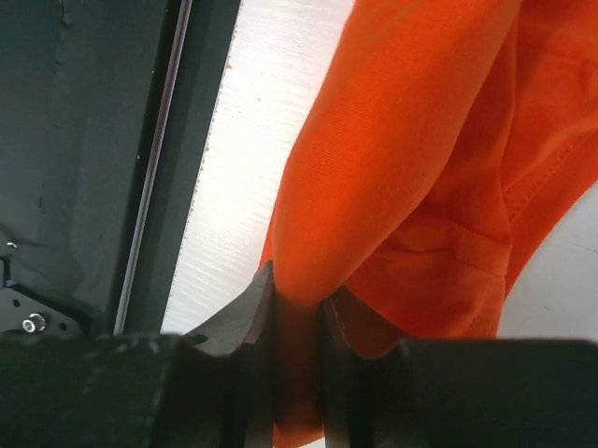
Operator: What's the camera's distance to the spot at pixel <348, 217>? I need it in centimeters. A rough figure will do. Format: JSON
Robot: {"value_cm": 11}
Operator: What's the camera's distance to the shirt @ <420, 140>? I need it in centimeters. A rough figure will do. Format: JSON
Robot: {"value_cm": 11}
Operator: What's the camera's distance to the spot at pixel <170, 387>? I need it in centimeters. A rough figure will do. Format: JSON
Robot: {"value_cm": 3}
Operator: What's the camera's distance to the spot at pixel <568, 291>? I need it in centimeters. A rough figure will do. Format: JSON
Robot: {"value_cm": 16}
Operator: What's the camera's distance to the spot at pixel <549, 184>? I need it in centimeters. A rough figure will do. Format: JSON
Robot: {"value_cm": 16}
Operator: What's the camera's distance to the spot at pixel <206, 338>? I need it in centimeters. A rough figure will do. Format: JSON
Robot: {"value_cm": 7}
